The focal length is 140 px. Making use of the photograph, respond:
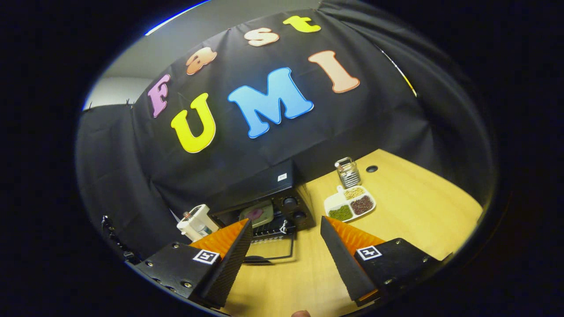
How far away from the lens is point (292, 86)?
575 mm

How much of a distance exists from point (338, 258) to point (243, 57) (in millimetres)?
897

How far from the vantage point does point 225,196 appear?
0.498m

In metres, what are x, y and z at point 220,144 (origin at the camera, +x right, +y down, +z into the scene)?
(-0.323, -0.102, 0.685)

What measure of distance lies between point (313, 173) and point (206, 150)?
1.955 ft

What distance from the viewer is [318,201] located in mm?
519

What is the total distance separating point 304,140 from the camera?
25.43 inches

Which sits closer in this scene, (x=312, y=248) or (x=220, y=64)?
(x=312, y=248)

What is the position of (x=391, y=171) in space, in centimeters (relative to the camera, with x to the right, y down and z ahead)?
(43.3, 4.4, 43.9)

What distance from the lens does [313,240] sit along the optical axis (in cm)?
34.2

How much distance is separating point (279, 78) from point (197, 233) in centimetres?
88.6

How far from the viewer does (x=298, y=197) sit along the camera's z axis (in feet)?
1.170

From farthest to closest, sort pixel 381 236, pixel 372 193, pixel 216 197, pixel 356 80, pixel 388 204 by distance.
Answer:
pixel 216 197
pixel 356 80
pixel 372 193
pixel 388 204
pixel 381 236

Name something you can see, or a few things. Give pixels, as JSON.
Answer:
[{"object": "oven", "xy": [269, 203]}]

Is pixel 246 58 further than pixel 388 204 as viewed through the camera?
Yes

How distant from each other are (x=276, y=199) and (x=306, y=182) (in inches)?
14.69

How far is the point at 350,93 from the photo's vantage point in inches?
21.99

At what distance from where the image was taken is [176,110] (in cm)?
65.0
